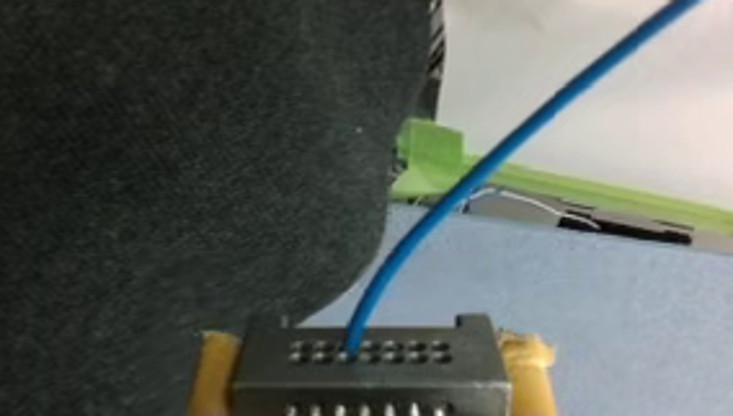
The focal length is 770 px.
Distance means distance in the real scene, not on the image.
From the spot at x=34, y=215, how far is the spot at x=114, y=244? Reply in plain English.
=> Around 1.7 inches.
How far away does the spot at x=130, y=378 sit from the point where this was shot? Reply in plain English.
=> That's 16.1 inches.
Work out which of the spot at x=411, y=192 and the spot at x=40, y=76 is closer to the camera. Reply in plain English.
=> The nearer one is the spot at x=40, y=76.
From where the camera is, is the spot at x=489, y=233 the more distant one compared to the spot at x=114, y=244? (Y/N)
=> Y
Between the spot at x=687, y=326 and the spot at x=411, y=192, what's the distance? Reply in plain English.
=> approx 10.1 inches
